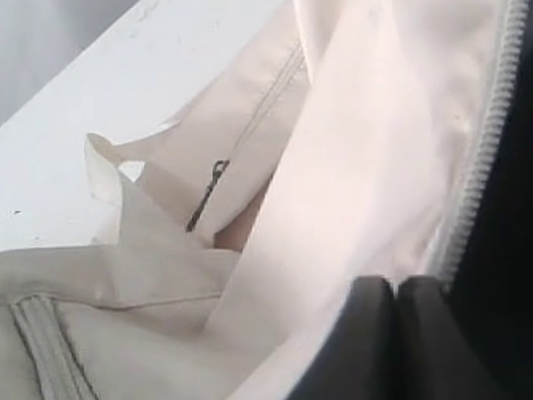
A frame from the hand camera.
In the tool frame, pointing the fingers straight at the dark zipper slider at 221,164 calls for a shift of 0.083 m left and 0.083 m down.
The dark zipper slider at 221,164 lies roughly 0.284 m from the fingertips.
